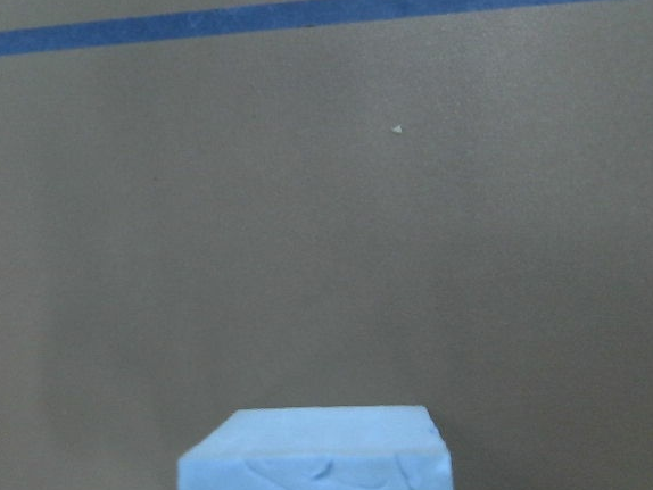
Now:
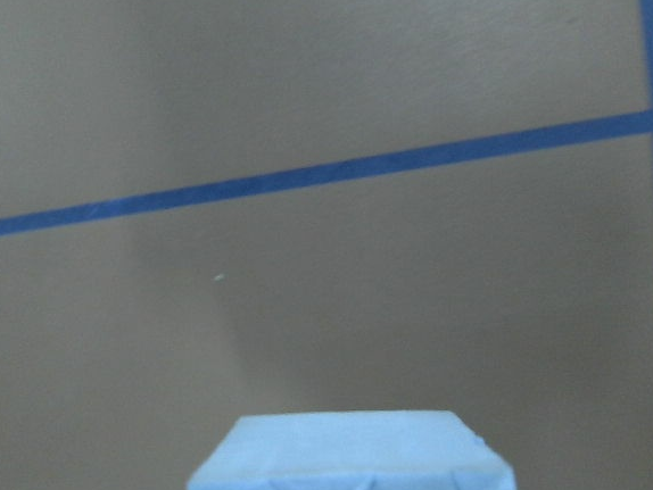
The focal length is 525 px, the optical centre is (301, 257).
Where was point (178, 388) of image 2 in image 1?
[292, 313]
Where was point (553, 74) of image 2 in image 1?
out of view
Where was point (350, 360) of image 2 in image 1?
[572, 283]
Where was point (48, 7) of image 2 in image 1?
out of view
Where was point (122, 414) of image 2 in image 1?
[199, 350]
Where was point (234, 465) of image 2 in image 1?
moved
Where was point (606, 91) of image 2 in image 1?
out of view
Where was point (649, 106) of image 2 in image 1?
out of view
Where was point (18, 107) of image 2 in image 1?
out of view
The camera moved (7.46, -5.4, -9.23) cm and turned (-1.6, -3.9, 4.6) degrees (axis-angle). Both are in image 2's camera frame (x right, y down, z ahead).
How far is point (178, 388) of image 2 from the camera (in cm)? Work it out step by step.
In image 1: (292, 313)
Lens distortion: small
With the camera's turn undone = (292, 313) rotated by (1.6, 3.9, -4.6) degrees = (332, 297)
Shift in x = 332 - 178 = 154 px
Pixels from centre = 332 - 301 = 31 px
Depth = (focal length * move right - pixels from centre * move ahead) / shift = (525 * 7.46 - 31 * (-9.23)) / 154 = (3916.5 - (-286.13)) / 154 = 4202.63 / 154 = 27.3 cm
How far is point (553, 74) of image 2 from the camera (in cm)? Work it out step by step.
In image 1: out of view, so can't triangulate
Depth by eye ≈ 24.2 cm
